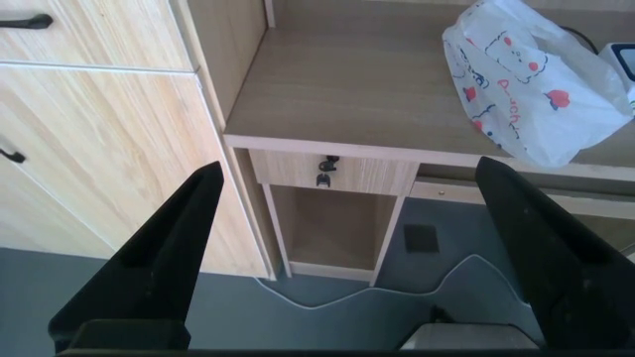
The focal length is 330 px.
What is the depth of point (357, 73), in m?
0.536
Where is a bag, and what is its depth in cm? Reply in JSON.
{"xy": [536, 84], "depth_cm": 35.8}
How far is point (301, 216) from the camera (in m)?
0.951
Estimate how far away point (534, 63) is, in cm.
35.0
